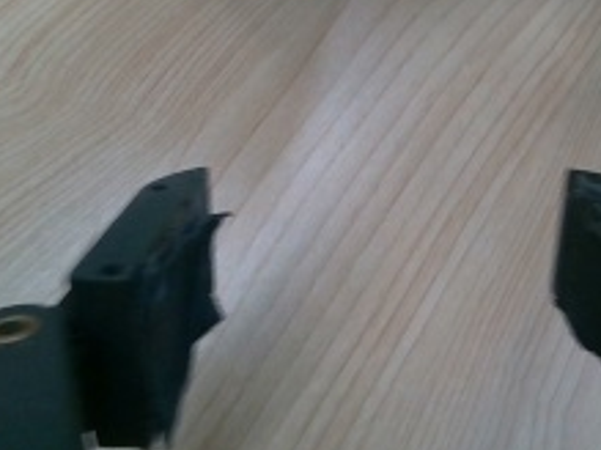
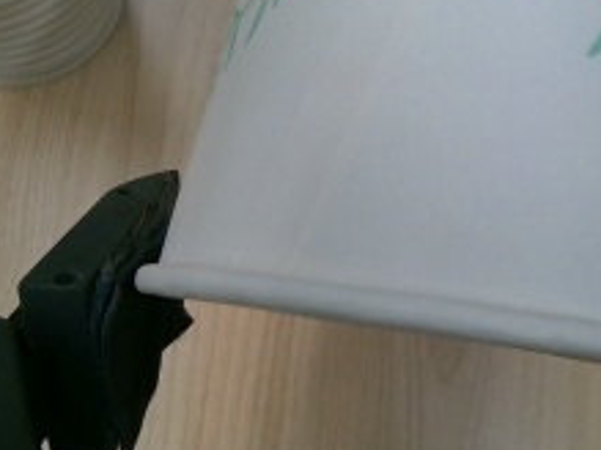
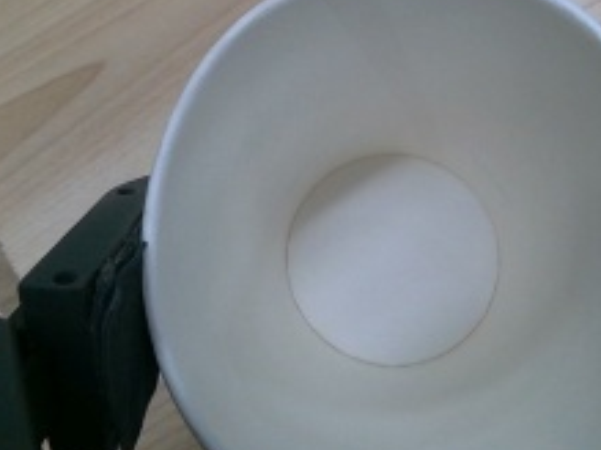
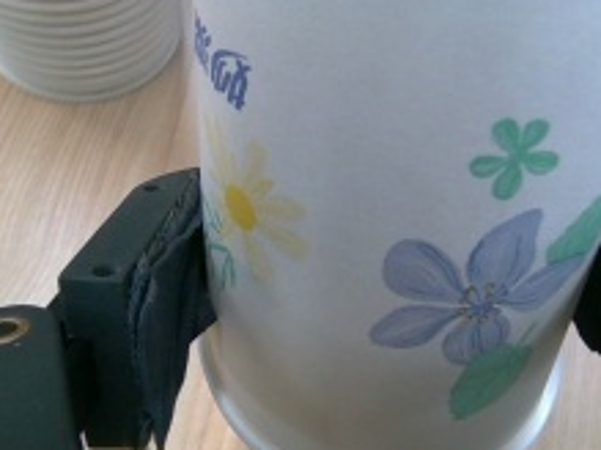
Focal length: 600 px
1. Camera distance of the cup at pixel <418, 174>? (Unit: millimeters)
Approx. 60 mm.
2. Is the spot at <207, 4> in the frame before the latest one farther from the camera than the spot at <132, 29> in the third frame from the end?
Nope.
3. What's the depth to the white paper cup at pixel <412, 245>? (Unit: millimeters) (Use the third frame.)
Approx. 141 mm.
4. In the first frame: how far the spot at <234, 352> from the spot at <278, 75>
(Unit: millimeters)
Approx. 81 mm.
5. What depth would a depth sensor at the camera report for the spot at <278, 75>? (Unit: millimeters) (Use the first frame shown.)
Approx. 174 mm.
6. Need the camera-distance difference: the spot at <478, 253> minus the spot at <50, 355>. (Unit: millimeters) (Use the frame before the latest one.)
Approx. 65 mm.
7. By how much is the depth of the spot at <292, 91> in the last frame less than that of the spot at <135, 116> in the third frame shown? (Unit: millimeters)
103 mm.
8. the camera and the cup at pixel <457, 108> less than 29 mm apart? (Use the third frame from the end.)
Nope.
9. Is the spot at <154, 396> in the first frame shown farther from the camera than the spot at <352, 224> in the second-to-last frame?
Nope.
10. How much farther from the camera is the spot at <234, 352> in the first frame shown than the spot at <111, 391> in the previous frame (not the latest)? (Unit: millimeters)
66 mm.
